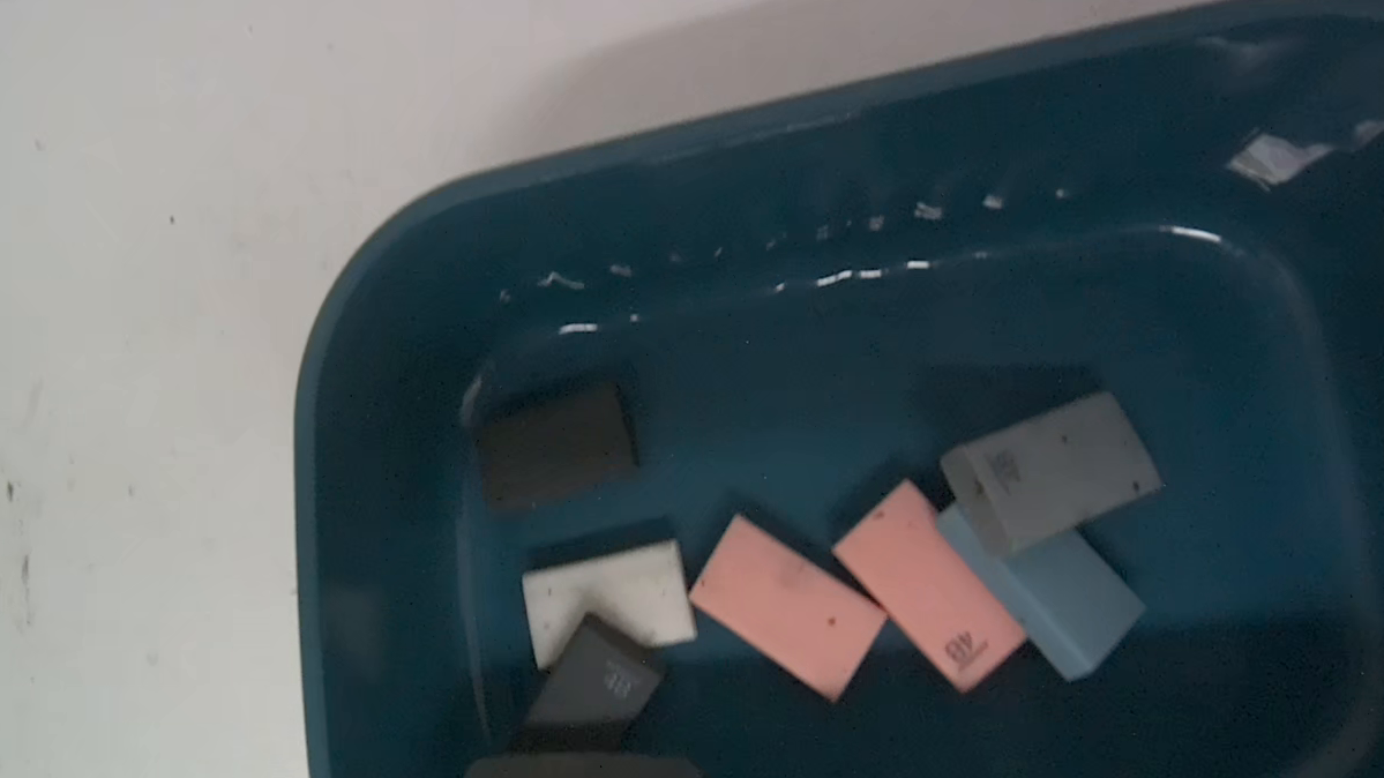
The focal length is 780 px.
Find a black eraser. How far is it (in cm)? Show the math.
Location: (560, 446)
Endpoints: (481, 474), (627, 425)
Size in the image = √((627 − 481)² + (474 − 425)²) = 154 px
Physical size ≈ 4.4 cm
Depth = focal length × physical size / size in the image = 780 × 4.4 / 154 = 22.3 cm
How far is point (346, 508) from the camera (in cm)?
18.3
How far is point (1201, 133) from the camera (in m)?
0.163
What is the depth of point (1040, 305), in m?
0.197
